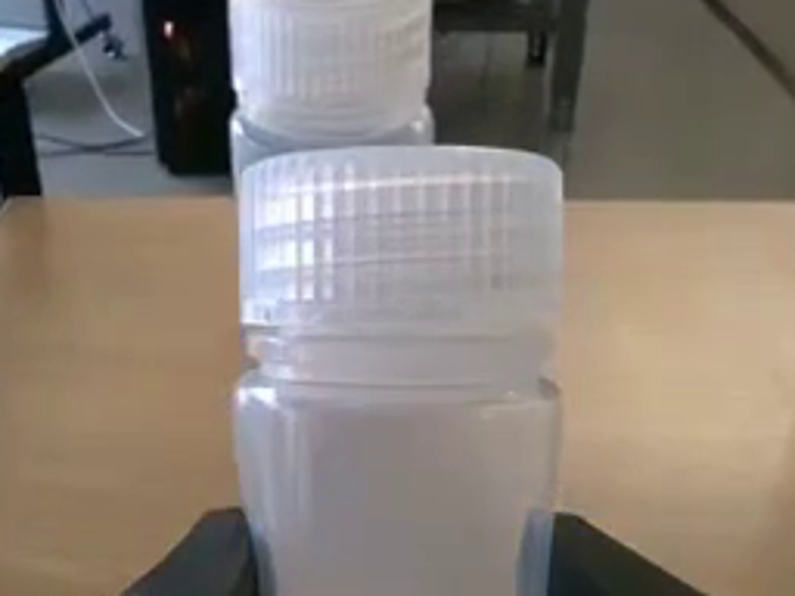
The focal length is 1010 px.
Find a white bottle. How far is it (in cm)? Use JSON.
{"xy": [330, 54], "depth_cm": 15.1}
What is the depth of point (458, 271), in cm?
9.0
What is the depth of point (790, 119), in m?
2.837
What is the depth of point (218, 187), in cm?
259.4
